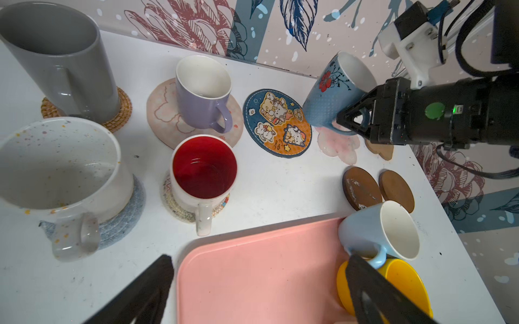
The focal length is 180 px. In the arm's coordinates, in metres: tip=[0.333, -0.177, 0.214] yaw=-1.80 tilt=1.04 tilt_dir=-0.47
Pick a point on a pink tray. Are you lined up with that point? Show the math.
Pink tray: at (262, 278)
Spot straight below the gripper: (204, 267)
Gap right in the picture ≈ 0.088 m
Gap up in the picture ≈ -0.013 m
Picture right, in the arm's axes = (cos(yaw), sin(yaw)) = (cos(-1.80), sin(-1.80)) = (-0.227, -0.974)
Picture up, in the arm's axes = (-sin(yaw), cos(yaw)) = (0.974, -0.227)
Move = gap right × picture right + gap up × picture up = 0.088 × (-0.227, -0.974) + (-0.013) × (0.974, -0.227) = (-0.033, -0.083) m
Target = tip + move = (0.333, -0.177) + (-0.033, -0.083) = (0.300, -0.260) m
Length of the move = √((-0.033)² + (-0.083)²) = 0.089 m
Lined up (within 0.02 m)? 0.089 ≥ 0.02, so no
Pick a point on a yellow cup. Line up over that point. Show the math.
Yellow cup: at (397, 271)
Spot straight below the gripper: (204, 267)
Gap right in the picture ≈ 0.276 m
Gap up in the picture ≈ -0.007 m
Picture right, in the arm's axes = (cos(yaw), sin(yaw)) = (cos(-1.80), sin(-1.80)) = (-0.227, -0.974)
Picture up, in the arm's axes = (-sin(yaw), cos(yaw)) = (0.974, -0.227)
Move = gap right × picture right + gap up × picture up = 0.276 × (-0.227, -0.974) + (-0.007) × (0.974, -0.227) = (-0.069, -0.267) m
Target = tip + move = (0.333, -0.177) + (-0.069, -0.267) = (0.264, -0.444) m
Length of the move = √((-0.069)² + (-0.267)²) = 0.276 m
Already lined up (within 0.02 m)? 0.276 ≥ 0.02, so no
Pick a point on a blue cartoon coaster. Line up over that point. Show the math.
Blue cartoon coaster: at (278, 127)
Spot straight below the gripper: (204, 267)
Gap right in the picture ≈ 0.129 m
Gap up in the picture ≈ 0.264 m
Picture right, in the arm's axes = (cos(yaw), sin(yaw)) = (cos(-1.80), sin(-1.80)) = (-0.227, -0.974)
Picture up, in the arm's axes = (-sin(yaw), cos(yaw)) = (0.974, -0.227)
Move = gap right × picture right + gap up × picture up = 0.129 × (-0.227, -0.974) + 0.264 × (0.974, -0.227) = (0.228, -0.186) m
Target = tip + move = (0.333, -0.177) + (0.228, -0.186) = (0.561, -0.363) m
Length of the move = √(0.228² + (-0.186)²) = 0.294 m
Already lined up (within 0.02 m)? 0.294 ≥ 0.02, so no
